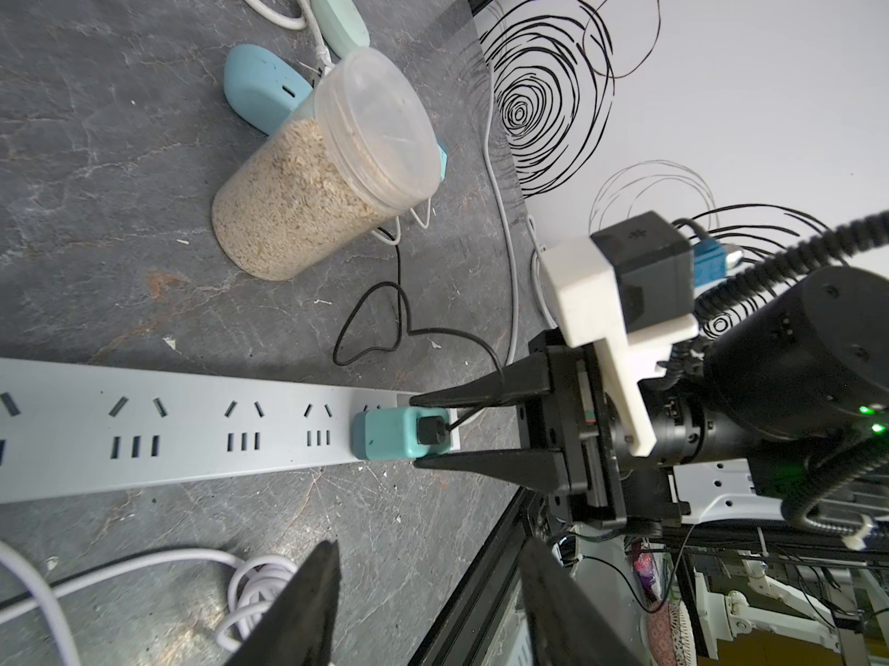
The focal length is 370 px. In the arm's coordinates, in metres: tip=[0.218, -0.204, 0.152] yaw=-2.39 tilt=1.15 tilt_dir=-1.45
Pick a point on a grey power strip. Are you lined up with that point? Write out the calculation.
Grey power strip: pixel (71, 439)
Going straight down, the gripper lands at: (186, 519)
Offset right in the picture ≈ -0.053 m
Offset up in the picture ≈ 0.029 m
Picture right, in the arm's axes = (cos(yaw), sin(yaw)) = (cos(-2.39), sin(-2.39)) = (-0.731, -0.683)
Picture up, in the arm's axes = (-sin(yaw), cos(yaw)) = (0.683, -0.731)
Move = offset right × picture right + offset up × picture up = -0.053 × (-0.731, -0.683) + 0.029 × (0.683, -0.731) = (0.059, 0.015) m
Goal = tip + move = (0.218, -0.204) + (0.059, 0.015) = (0.277, -0.189) m
Distance to move = √(0.059² + 0.015²) = 0.061 m
Lined up (within 0.02 m)? 0.061 ≥ 0.02, so no
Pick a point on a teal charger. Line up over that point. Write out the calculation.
Teal charger: pixel (383, 434)
Going straight down, the gripper lands at: (186, 519)
Offset right in the picture ≈ 0.081 m
Offset up in the picture ≈ 0.041 m
Picture right, in the arm's axes = (cos(yaw), sin(yaw)) = (cos(-2.39), sin(-2.39)) = (-0.731, -0.683)
Picture up, in the arm's axes = (-sin(yaw), cos(yaw)) = (0.683, -0.731)
Move = offset right × picture right + offset up × picture up = 0.081 × (-0.731, -0.683) + 0.041 × (0.683, -0.731) = (-0.031, -0.085) m
Goal = tip + move = (0.218, -0.204) + (-0.031, -0.085) = (0.187, -0.289) m
Distance to move = √((-0.031)² + (-0.085)²) = 0.090 m
Lined up before moving (within 0.02 m)? 0.090 ≥ 0.02, so no
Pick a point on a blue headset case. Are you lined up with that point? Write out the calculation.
Blue headset case: pixel (258, 87)
Going straight down, the gripper lands at: (186, 519)
Offset right in the picture ≈ -0.019 m, ignoring height (the point only appears right of the landing spot because of the viewpoint)
Offset up in the picture ≈ 0.227 m
Picture right, in the arm's axes = (cos(yaw), sin(yaw)) = (cos(-2.39), sin(-2.39)) = (-0.731, -0.683)
Picture up, in the arm's axes = (-sin(yaw), cos(yaw)) = (0.683, -0.731)
Move = offset right × picture right + offset up × picture up = -0.019 × (-0.731, -0.683) + 0.227 × (0.683, -0.731) = (0.169, -0.153) m
Goal = tip + move = (0.218, -0.204) + (0.169, -0.153) = (0.387, -0.357) m
Distance to move = √(0.169² + (-0.153)²) = 0.228 m
Lined up (within 0.02 m)? 0.228 ≥ 0.02, so no
